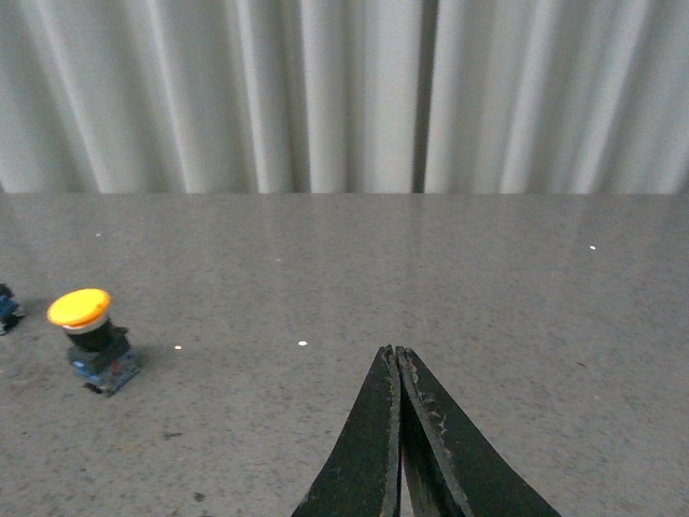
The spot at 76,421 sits 31.0 cm from the camera.
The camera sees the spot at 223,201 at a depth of 63.8 cm.
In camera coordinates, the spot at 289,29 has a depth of 58.4 cm.
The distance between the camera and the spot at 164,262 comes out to 49.8 cm.
